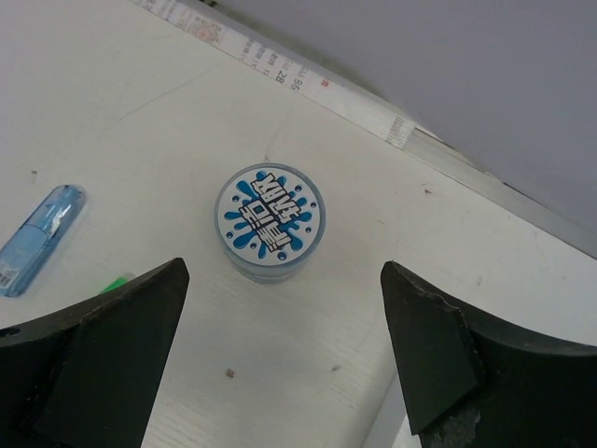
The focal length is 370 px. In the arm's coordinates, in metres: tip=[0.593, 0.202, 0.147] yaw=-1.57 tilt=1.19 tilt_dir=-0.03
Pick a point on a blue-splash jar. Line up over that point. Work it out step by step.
Blue-splash jar: at (270, 209)
Spot straight below the gripper: (273, 302)
Gap right in the picture ≈ -0.005 m
Gap up in the picture ≈ 0.044 m
Picture right, in the arm's axes = (cos(yaw), sin(yaw)) = (cos(-1.57), sin(-1.57)) = (0.001, -1.000)
Picture up, in the arm's axes = (-sin(yaw), cos(yaw)) = (1.000, 0.001)
Move = gap right * picture right + gap up * picture up = -0.005 * (0.001, -1.000) + 0.044 * (1.000, 0.001) = (0.044, 0.005) m
New position = tip + move = (0.593, 0.202) + (0.044, 0.005) = (0.637, 0.207) m
Length of the move = sqrt(0.044^2 + 0.005^2) = 0.044 m
Lined up to begin with (within 0.02 m)? 0.044 >= 0.02, so no
